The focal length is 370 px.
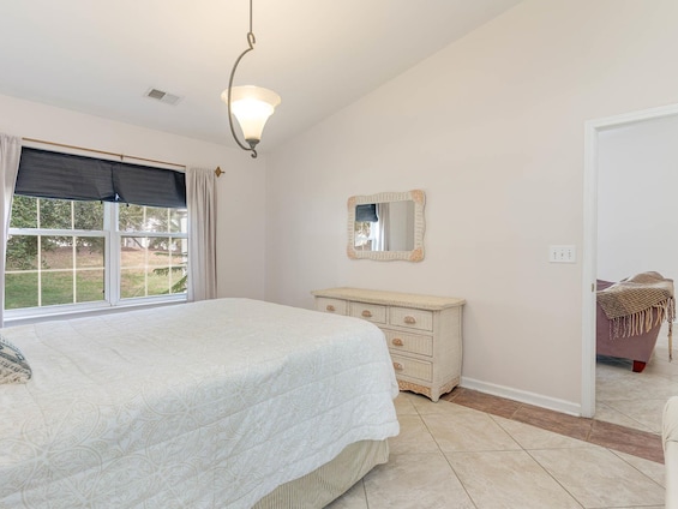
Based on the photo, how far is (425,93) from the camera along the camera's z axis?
3.12 m

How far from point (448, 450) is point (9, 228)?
3.39m

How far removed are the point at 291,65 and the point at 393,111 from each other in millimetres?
999

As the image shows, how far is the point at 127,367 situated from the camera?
3.89ft

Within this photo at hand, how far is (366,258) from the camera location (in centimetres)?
352

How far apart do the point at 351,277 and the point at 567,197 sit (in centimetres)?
196

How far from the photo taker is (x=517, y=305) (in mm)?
2665

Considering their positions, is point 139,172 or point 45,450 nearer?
point 45,450

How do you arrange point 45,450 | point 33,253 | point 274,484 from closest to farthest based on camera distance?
point 45,450 < point 274,484 < point 33,253

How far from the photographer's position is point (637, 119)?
7.19 feet

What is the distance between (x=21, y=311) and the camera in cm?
287

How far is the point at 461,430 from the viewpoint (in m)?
2.24

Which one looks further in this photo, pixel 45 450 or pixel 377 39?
pixel 377 39

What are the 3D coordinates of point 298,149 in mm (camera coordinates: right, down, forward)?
(-454, -1175, 4112)

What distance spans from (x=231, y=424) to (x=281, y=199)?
11.1ft

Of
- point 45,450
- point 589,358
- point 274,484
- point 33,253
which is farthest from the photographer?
point 33,253

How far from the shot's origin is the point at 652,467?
1827 mm

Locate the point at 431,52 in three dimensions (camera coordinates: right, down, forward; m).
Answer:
(0.76, -1.67, 3.03)

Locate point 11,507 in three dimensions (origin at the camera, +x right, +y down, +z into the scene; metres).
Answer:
(-0.66, 0.51, 0.75)

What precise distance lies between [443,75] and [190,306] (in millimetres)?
2631

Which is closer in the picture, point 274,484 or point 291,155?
point 274,484

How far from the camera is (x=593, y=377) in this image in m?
2.37

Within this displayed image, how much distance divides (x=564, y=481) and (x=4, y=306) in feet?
12.4
